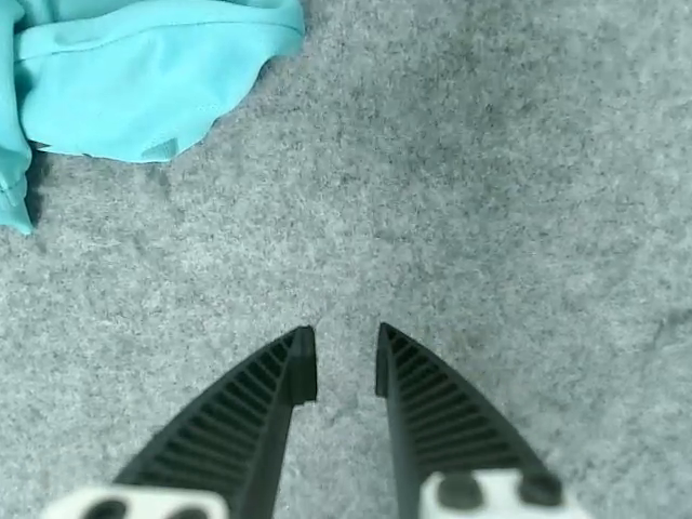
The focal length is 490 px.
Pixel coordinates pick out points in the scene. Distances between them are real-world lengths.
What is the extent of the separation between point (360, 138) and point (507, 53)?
0.067m

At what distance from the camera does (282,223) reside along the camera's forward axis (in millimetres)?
206

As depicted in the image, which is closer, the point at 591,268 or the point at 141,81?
the point at 141,81

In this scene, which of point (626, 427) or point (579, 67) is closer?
point (579, 67)

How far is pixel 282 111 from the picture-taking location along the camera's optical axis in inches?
7.77

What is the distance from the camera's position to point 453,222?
20.8cm

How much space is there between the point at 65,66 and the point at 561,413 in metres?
0.242

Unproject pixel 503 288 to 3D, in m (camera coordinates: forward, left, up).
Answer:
(0.214, -0.069, -0.012)

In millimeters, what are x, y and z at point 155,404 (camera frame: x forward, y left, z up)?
(219, 84, -64)

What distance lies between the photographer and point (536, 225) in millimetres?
209

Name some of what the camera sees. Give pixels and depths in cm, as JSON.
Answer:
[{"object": "teal shirt", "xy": [142, 66], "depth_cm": 16.2}]

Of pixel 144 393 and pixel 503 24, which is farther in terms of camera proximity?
pixel 144 393

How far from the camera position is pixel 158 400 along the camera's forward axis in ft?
0.716

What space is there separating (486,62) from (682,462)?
0.683 ft

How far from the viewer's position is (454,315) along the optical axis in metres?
0.215

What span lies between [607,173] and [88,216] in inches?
8.54

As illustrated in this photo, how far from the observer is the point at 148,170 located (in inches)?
7.88

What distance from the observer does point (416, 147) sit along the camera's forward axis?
202 mm
